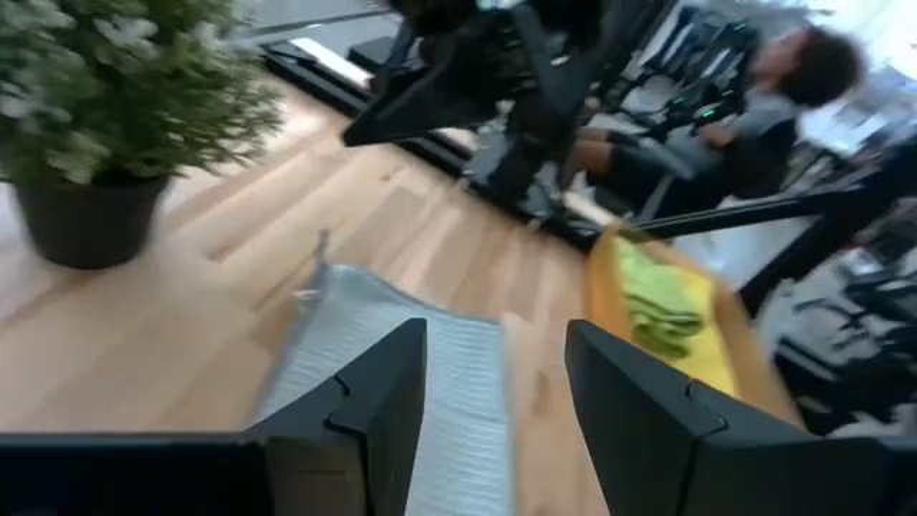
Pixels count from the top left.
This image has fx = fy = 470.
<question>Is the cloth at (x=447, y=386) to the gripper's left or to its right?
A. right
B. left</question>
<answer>B. left</answer>
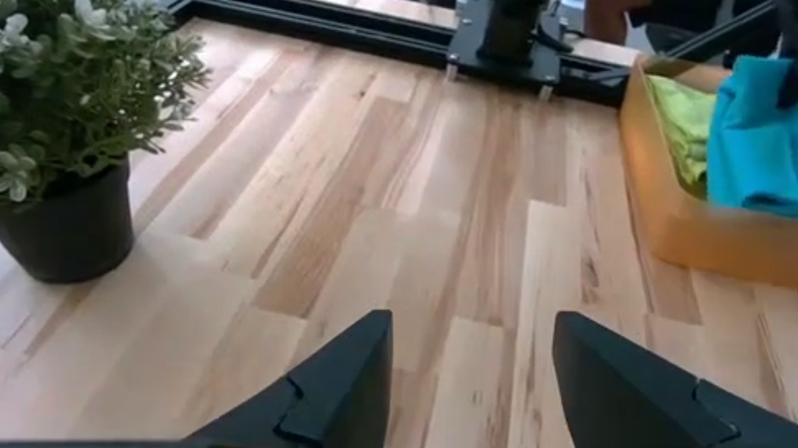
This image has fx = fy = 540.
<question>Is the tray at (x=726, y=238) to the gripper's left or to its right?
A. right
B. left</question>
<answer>A. right</answer>
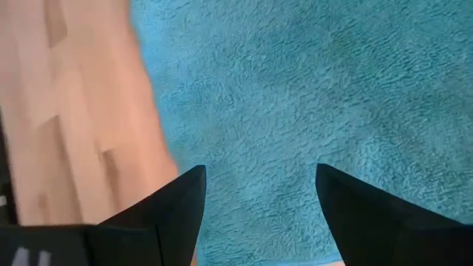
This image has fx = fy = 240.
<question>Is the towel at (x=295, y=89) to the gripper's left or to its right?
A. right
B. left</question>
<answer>A. right</answer>
